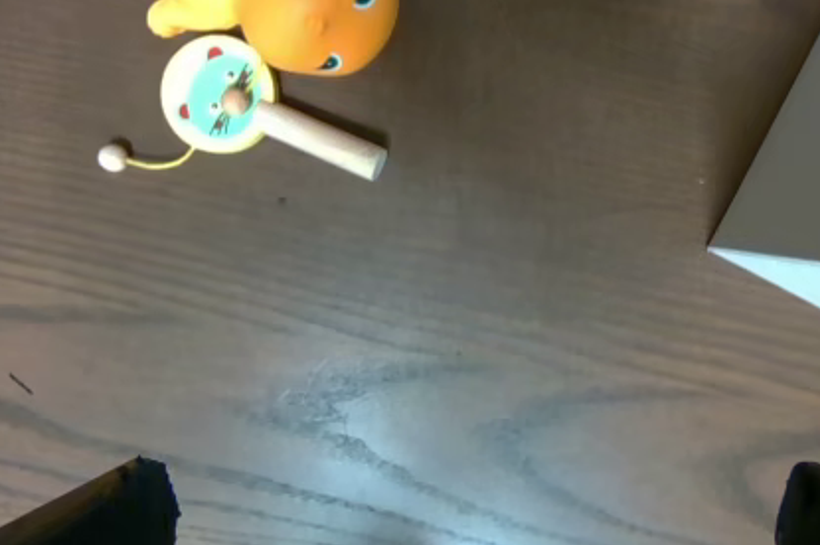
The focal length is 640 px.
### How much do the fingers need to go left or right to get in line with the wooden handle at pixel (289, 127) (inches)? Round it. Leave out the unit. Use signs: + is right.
-3

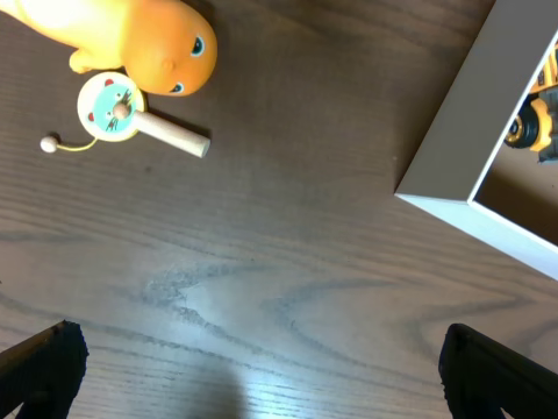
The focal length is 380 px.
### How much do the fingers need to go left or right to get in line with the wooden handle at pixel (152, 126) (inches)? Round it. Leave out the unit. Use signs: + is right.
-3

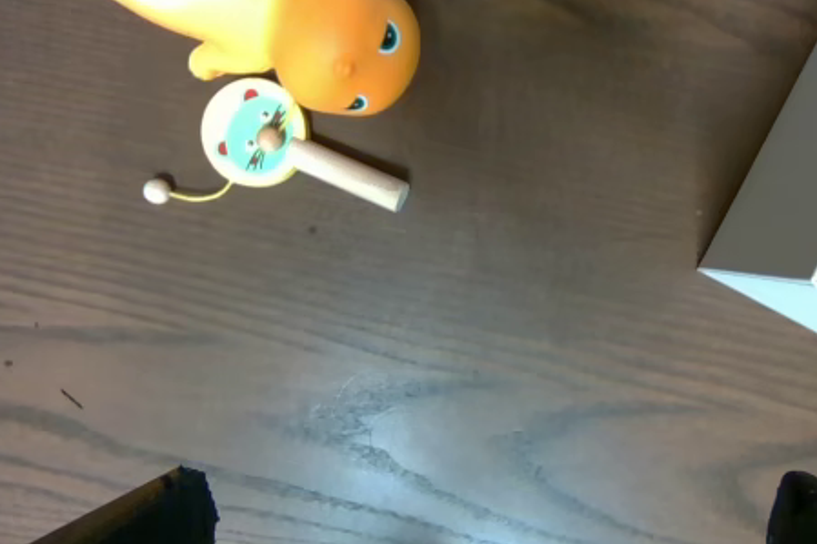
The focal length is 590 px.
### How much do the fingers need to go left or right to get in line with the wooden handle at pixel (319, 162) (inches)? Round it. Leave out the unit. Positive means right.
-3

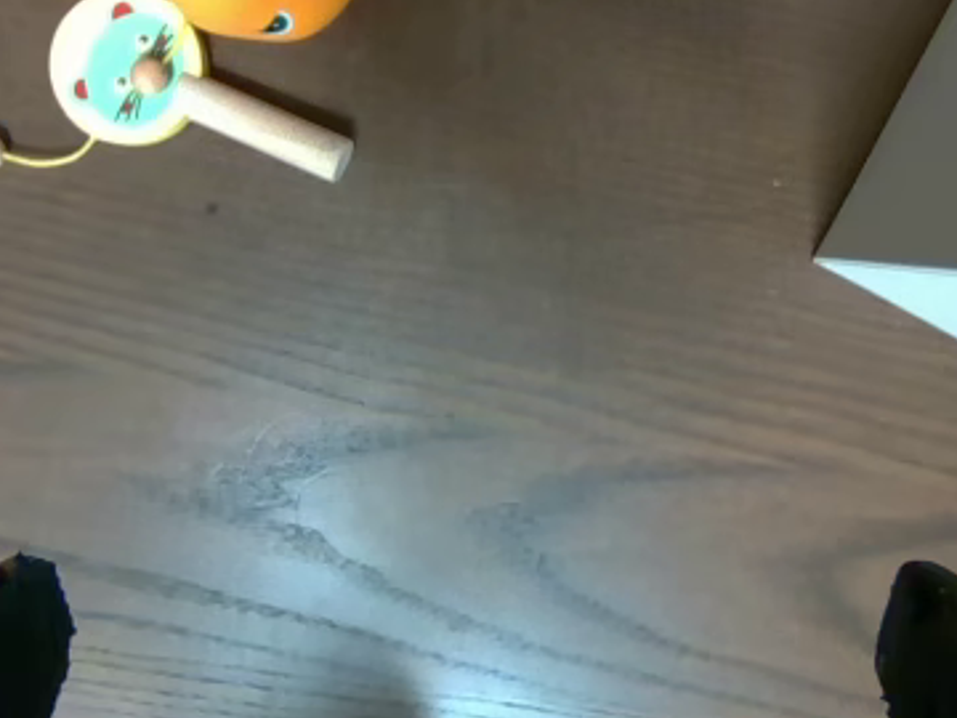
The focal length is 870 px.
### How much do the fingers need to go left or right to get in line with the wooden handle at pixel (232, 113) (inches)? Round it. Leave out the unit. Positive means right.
-3

